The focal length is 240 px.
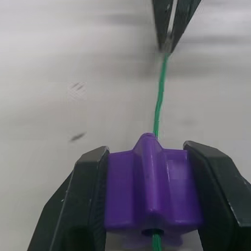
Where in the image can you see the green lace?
(159, 106)

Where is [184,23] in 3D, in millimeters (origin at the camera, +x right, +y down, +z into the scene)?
(36, -63, 148)

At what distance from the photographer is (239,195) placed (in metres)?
0.061

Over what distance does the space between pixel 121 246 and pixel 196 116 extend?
8.0cm

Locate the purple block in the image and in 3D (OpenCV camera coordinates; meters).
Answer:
(152, 188), at (0.008, 0.018, 0.069)

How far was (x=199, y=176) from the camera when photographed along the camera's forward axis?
0.246ft

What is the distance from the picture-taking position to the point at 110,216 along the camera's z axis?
72 mm

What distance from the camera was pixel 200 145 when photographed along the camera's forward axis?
8.7 cm

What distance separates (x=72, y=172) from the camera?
7.9 centimetres

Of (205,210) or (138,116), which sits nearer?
(205,210)

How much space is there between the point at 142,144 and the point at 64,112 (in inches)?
3.04

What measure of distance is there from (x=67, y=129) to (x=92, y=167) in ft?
0.219

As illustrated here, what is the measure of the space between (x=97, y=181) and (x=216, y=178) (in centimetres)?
3.3

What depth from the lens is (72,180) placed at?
0.069m

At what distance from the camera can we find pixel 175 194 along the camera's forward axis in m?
0.075

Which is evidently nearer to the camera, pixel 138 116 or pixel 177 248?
pixel 177 248

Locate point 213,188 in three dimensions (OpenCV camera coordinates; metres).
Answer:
(0.024, 0.017, 0.065)

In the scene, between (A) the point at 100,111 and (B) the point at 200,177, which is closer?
(B) the point at 200,177

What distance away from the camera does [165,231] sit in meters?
0.074
